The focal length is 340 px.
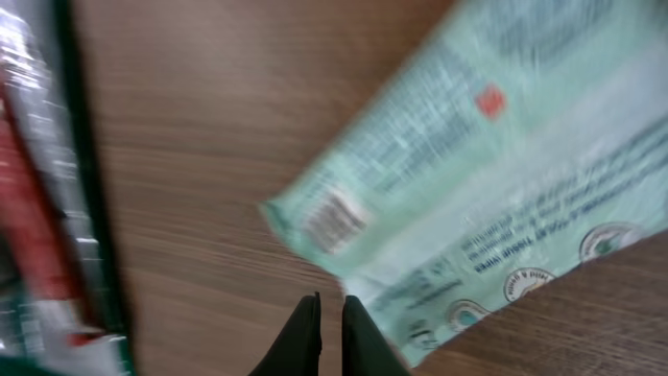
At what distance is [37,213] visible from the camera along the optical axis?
6.40 inches

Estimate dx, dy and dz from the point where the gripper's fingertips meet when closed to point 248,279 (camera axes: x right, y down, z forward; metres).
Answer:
(-0.037, 0.007, 0.058)

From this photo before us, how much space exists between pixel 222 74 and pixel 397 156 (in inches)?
3.28

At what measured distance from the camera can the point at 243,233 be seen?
0.486 ft

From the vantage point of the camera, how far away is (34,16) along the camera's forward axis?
14.5 centimetres

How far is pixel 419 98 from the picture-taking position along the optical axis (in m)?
0.083

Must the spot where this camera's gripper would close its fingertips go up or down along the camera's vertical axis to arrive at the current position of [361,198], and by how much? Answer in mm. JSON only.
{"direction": "up", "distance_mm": 31}

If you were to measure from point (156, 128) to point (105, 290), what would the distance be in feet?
0.310

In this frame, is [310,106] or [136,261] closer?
[310,106]

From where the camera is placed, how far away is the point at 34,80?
0.495 ft

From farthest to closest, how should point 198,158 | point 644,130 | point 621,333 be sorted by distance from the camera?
point 198,158, point 621,333, point 644,130

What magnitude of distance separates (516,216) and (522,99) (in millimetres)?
27

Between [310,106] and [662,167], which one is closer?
[662,167]

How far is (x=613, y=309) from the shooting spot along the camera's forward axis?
107mm

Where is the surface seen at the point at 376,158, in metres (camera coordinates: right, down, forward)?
(0.012, -0.008, 0.091)

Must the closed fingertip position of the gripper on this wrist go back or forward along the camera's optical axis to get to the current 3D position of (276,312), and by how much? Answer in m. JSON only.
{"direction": "forward", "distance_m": 0.058}

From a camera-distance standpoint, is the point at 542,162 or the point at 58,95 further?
the point at 58,95

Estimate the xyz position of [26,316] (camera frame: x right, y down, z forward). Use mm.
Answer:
(-181, 77, 200)

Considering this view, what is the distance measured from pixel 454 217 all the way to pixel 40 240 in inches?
7.58

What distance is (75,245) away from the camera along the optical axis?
0.558 ft

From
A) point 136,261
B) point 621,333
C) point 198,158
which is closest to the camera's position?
point 621,333

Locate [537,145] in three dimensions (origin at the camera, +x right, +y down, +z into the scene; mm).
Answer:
(45, -9, 74)

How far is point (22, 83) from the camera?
0.152 metres

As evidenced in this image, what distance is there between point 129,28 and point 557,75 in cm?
15.8

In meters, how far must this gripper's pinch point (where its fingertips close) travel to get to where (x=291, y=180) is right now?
0.057

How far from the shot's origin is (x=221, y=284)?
0.523ft

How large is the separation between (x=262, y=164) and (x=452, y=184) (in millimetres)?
79
